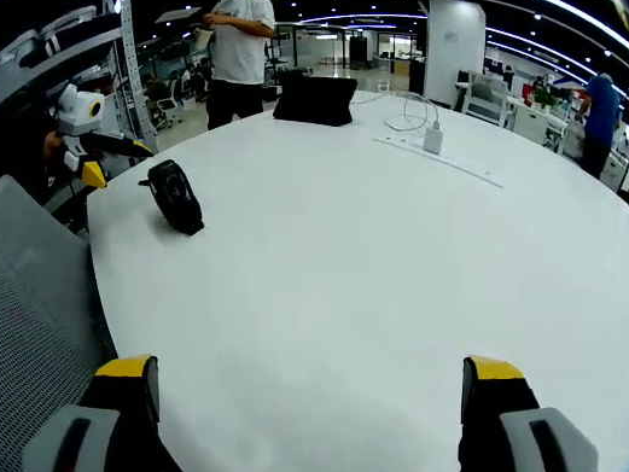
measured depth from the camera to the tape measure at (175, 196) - 0.287 m
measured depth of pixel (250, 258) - 0.274 m
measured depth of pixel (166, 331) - 0.203 m
